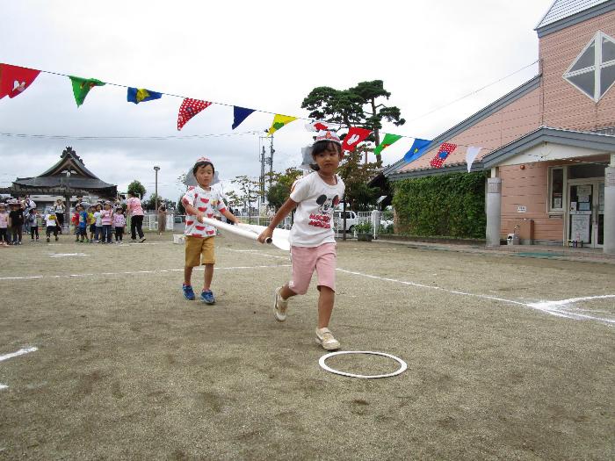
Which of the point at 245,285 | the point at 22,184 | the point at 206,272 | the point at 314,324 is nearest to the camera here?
the point at 314,324

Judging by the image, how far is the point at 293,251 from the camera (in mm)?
4336

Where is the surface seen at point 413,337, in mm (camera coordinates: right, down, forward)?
(916, 927, 4215)

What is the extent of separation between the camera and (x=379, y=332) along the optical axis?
440 cm

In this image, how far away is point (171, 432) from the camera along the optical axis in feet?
7.69

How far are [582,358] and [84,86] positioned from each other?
9.16 metres

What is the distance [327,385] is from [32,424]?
5.26ft

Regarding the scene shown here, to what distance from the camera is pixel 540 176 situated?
17.3m

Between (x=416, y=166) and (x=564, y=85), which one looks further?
(x=416, y=166)

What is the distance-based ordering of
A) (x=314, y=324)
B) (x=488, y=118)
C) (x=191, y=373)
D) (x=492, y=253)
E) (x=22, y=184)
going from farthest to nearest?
(x=22, y=184)
(x=488, y=118)
(x=492, y=253)
(x=314, y=324)
(x=191, y=373)

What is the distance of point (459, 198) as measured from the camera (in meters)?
20.3

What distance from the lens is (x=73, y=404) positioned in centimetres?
269

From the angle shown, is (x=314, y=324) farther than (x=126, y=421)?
Yes

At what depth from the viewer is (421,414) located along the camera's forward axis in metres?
2.59

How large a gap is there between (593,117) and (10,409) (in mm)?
17776

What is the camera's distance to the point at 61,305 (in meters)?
5.54

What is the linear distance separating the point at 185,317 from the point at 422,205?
18663 millimetres

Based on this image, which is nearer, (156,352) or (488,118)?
(156,352)

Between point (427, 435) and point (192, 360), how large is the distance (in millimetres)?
1814

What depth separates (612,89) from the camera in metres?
15.3

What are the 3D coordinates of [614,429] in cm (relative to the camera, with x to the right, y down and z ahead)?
(154, 100, 245)

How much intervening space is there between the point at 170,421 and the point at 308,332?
210cm

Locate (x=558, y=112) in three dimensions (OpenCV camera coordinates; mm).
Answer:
(8874, -4165, 17234)
